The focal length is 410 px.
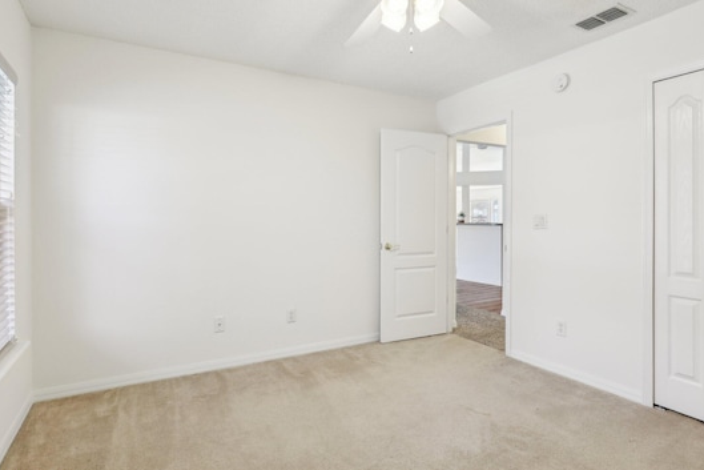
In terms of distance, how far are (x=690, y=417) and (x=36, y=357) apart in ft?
13.7

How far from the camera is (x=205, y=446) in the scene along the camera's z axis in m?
2.23

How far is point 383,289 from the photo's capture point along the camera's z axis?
4.03m

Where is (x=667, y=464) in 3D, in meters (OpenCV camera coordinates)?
(1.56, 1.13, 2.07)

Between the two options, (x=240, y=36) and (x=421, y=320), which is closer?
(x=240, y=36)

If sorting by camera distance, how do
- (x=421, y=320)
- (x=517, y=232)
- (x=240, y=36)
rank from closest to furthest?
(x=240, y=36) → (x=517, y=232) → (x=421, y=320)

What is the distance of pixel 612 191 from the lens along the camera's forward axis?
9.41 feet

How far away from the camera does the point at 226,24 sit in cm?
264

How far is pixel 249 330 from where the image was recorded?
3475 mm

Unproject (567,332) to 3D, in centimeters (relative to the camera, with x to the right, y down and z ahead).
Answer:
(167, 75, 320)

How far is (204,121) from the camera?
127 inches

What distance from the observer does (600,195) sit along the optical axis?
294 centimetres

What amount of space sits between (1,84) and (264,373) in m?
2.50

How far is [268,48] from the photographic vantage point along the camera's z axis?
3.02 m

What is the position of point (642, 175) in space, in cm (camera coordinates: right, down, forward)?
(192, -40, 270)

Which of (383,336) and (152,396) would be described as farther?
(383,336)

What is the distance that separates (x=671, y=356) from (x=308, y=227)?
9.14 feet

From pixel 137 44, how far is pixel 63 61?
498mm

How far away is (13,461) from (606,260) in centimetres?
374

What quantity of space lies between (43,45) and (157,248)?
5.09 feet

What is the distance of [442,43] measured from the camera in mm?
2959

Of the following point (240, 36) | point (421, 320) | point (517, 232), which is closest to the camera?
point (240, 36)
